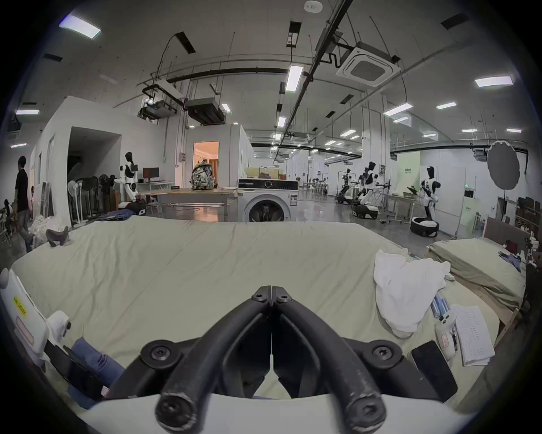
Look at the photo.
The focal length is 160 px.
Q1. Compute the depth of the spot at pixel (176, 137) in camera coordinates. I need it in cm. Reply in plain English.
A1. The camera is separated from the spot at pixel (176, 137) by 498.1 cm.

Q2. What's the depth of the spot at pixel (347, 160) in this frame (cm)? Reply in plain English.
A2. The depth of the spot at pixel (347, 160) is 676.0 cm.

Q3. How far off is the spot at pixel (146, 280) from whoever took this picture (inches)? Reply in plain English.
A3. From the lens, the spot at pixel (146, 280) is about 14.1 in away.

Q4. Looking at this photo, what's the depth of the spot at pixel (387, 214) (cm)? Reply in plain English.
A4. From where the picture was taken, the spot at pixel (387, 214) is about 442.6 cm away.

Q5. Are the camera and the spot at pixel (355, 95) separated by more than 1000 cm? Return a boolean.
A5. false

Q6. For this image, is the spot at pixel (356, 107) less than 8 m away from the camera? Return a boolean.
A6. true

